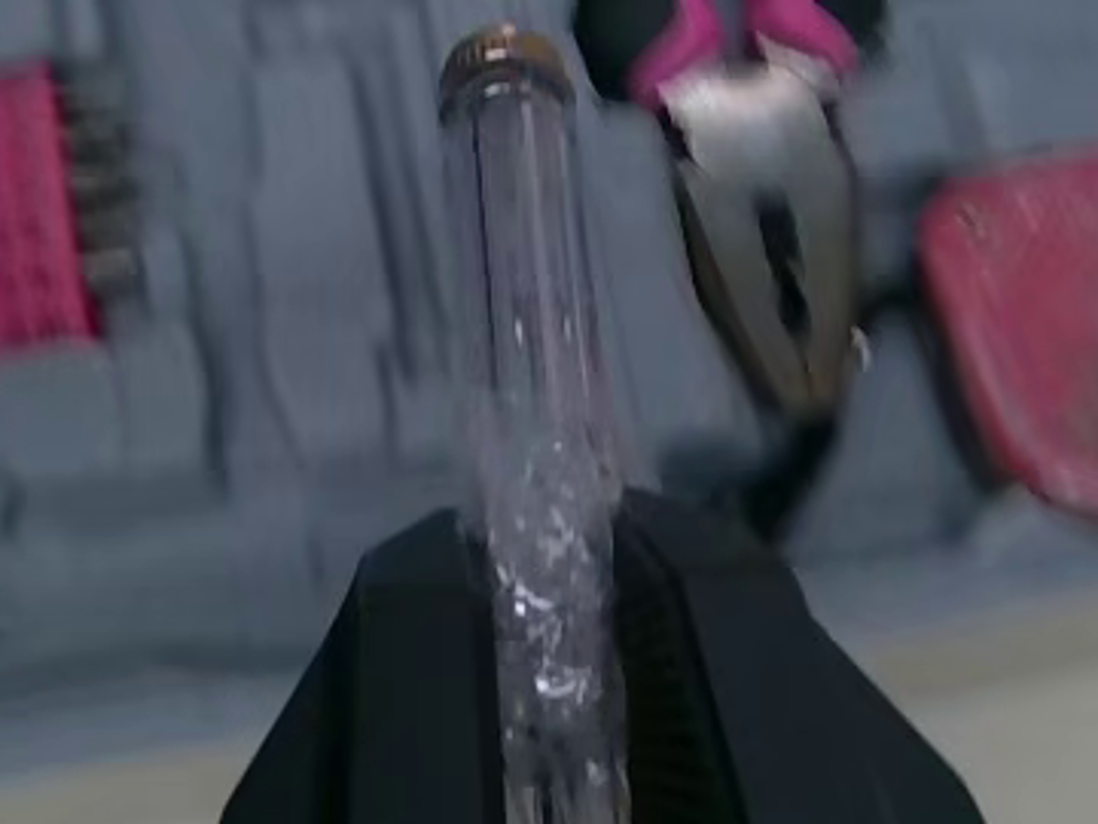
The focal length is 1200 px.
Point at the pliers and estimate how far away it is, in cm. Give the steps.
Location: (767, 190)
Endpoints: (586, 62), (883, 25)
Apparent size = √((883 − 586)² + (62 − 25)²) = 299 px
Actual size ≈ 4.8 cm
Depth = focal length × actual size ÷ apparent size = 1200 × 4.8 ÷ 299 = 19.3 cm
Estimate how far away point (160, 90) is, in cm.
19.6
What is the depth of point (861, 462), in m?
0.186
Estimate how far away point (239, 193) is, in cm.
19.3
